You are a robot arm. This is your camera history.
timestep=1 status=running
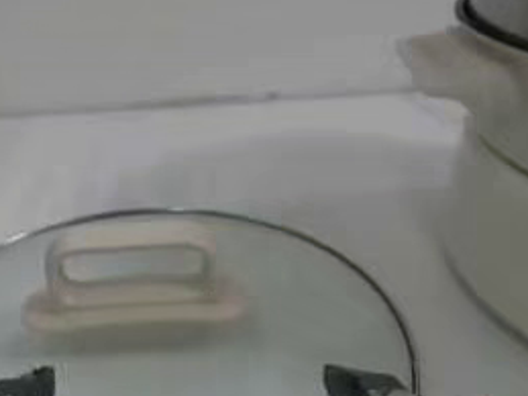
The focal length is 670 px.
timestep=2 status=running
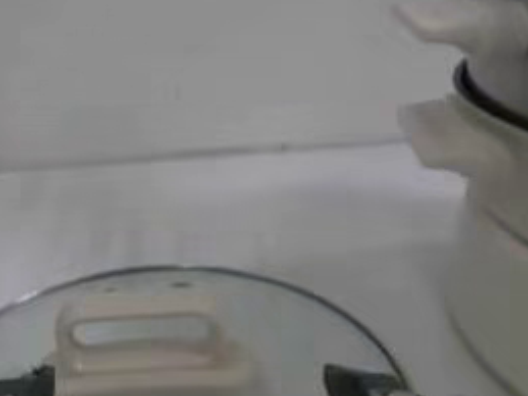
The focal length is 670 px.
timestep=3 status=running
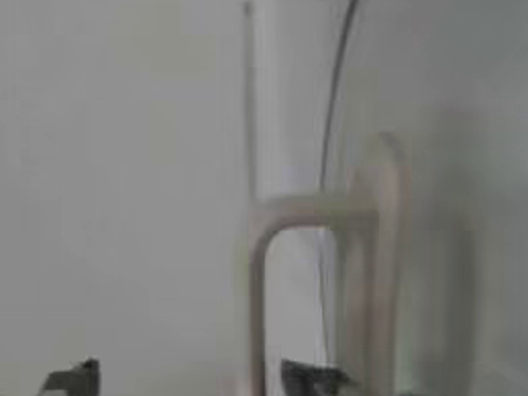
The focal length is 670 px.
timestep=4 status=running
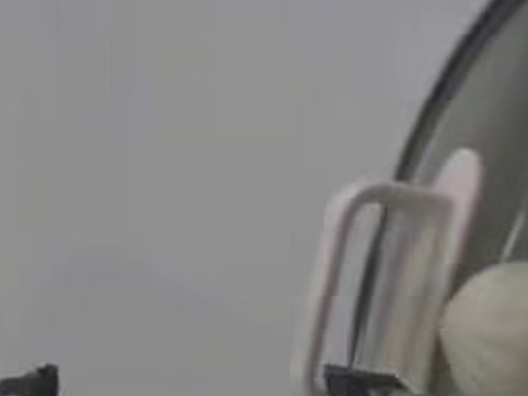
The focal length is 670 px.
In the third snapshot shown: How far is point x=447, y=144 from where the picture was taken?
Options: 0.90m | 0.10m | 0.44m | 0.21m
0.21m

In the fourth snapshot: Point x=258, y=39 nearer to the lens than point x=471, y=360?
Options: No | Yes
No

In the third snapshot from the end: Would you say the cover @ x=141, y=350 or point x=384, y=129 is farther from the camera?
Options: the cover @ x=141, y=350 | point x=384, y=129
point x=384, y=129

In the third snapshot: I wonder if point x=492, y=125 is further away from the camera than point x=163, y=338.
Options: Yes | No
No

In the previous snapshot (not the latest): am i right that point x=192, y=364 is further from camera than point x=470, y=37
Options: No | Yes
Yes

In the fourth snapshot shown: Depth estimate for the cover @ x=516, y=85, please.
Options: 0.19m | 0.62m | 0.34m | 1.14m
0.34m

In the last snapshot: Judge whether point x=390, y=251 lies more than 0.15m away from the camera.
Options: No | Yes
Yes

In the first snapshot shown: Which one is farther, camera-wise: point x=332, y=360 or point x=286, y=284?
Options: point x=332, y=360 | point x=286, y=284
point x=286, y=284

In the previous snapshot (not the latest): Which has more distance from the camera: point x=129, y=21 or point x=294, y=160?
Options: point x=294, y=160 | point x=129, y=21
point x=129, y=21

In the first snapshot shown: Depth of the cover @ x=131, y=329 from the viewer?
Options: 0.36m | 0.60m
0.36m

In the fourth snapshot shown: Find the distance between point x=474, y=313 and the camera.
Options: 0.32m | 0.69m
0.32m

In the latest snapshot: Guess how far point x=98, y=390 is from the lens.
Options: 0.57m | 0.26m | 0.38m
0.57m

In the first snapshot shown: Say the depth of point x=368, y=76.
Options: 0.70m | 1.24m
0.70m

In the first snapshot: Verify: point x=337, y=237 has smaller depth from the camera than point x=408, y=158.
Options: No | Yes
Yes

